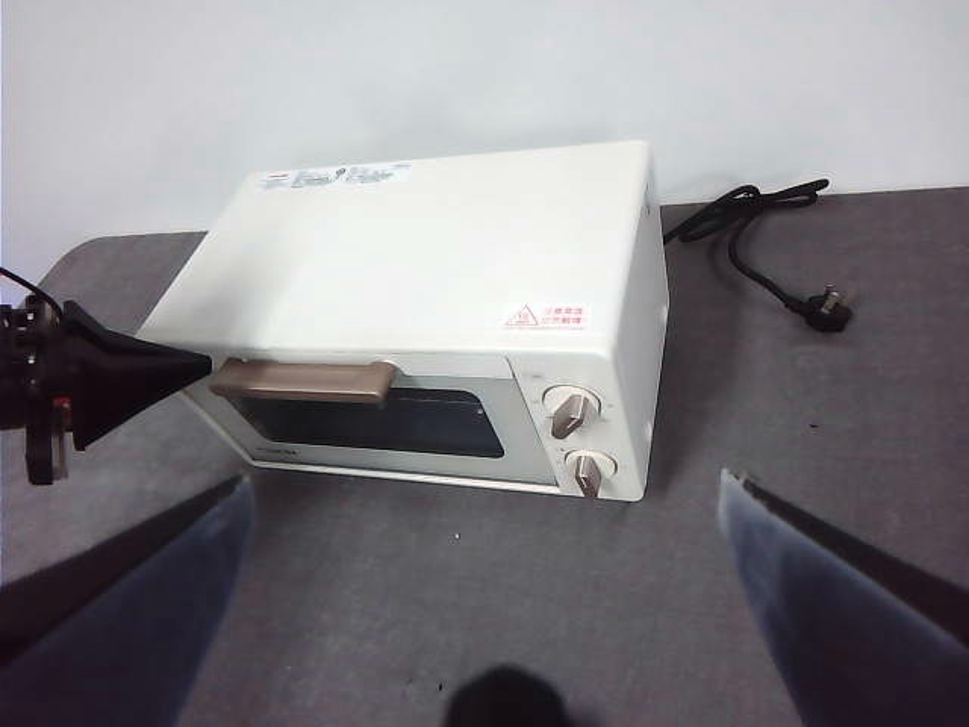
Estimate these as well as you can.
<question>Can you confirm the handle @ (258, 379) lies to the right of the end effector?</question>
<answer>Nope</answer>
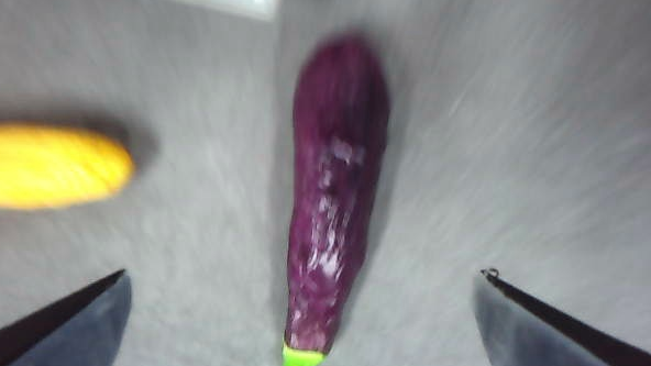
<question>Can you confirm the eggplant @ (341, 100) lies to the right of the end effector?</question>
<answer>Yep</answer>
